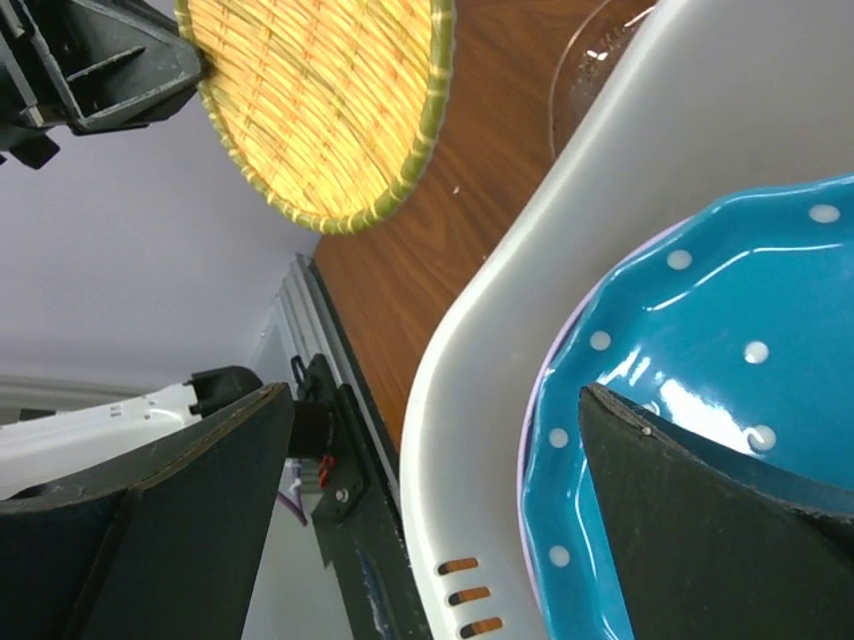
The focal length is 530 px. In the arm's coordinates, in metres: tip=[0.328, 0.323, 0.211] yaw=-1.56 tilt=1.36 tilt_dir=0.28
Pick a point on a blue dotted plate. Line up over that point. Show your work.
Blue dotted plate: at (718, 330)
Where the gripper would land: (734, 447)
Offset right in the picture ~ 0.043 m, ignoring height (the point only appears left of the landing spot because of the viewpoint)
Offset up in the picture ~ 0.027 m
Picture right, in the arm's axes = (cos(yaw), sin(yaw)) = (cos(-1.56), sin(-1.56)) = (0.011, -1.000)
Picture up, in the arm's axes = (-sin(yaw), cos(yaw)) = (1.000, 0.011)
Move = offset right * picture right + offset up * picture up = 0.043 * (0.011, -1.000) + 0.027 * (1.000, 0.011) = (0.027, -0.043) m
Target = tip + move = (0.328, 0.323) + (0.027, -0.043) = (0.355, 0.280) m
Length of the move = sqrt(0.027**2 + (-0.043)**2) = 0.051 m
Lined up already (within 0.02 m)? 0.051 >= 0.02, so no
